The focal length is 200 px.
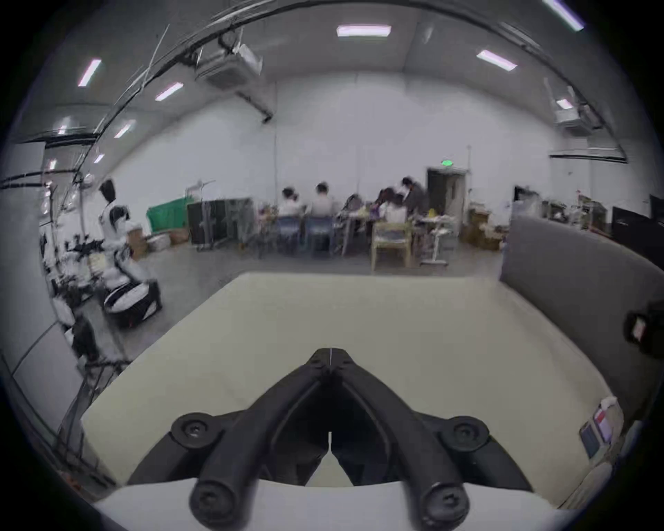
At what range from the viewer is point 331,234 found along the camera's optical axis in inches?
121.15

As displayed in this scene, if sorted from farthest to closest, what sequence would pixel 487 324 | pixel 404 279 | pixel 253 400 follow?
pixel 404 279 → pixel 487 324 → pixel 253 400

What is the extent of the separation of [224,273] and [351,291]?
2.51 meters

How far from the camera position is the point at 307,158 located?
5.34m

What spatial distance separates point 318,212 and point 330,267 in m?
0.88

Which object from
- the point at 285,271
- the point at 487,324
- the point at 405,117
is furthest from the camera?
the point at 405,117

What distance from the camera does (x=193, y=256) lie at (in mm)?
3959

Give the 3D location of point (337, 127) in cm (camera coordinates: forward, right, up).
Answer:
(494.2, 14.8, 415.4)

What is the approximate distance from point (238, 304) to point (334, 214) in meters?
2.37

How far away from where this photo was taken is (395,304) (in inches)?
37.78

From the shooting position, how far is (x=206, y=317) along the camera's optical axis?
0.84 meters

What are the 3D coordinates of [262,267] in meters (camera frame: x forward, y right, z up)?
(3.095, -1.150, -0.022)

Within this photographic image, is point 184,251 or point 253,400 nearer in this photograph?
point 253,400

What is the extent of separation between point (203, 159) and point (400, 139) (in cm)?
685.5

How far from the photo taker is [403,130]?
4.74m

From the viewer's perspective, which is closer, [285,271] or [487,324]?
[487,324]

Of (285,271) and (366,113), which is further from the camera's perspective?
(366,113)

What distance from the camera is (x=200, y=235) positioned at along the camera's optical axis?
428.0 centimetres

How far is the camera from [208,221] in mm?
4268

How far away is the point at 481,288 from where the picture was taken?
105.4 cm

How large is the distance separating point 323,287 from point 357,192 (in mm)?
4992

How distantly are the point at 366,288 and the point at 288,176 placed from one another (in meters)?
5.54

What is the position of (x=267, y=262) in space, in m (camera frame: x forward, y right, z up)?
(3.346, -1.151, 0.062)
